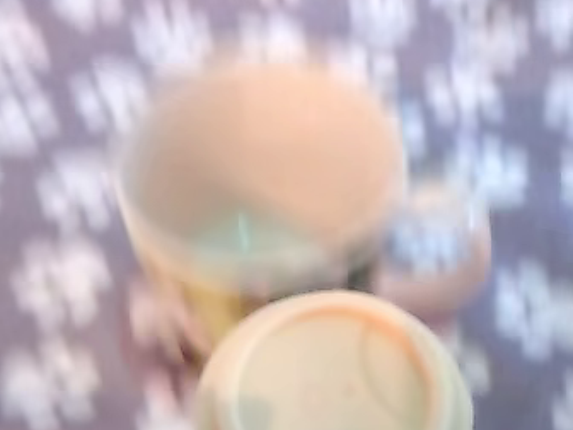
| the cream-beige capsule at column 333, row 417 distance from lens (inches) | 3.7 |
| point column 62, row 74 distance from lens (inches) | 13.6 |
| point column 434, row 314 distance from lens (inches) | 10.8 |
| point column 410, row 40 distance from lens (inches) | 14.2 |
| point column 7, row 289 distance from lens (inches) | 11.0 |
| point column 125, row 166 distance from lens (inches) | 8.6 |
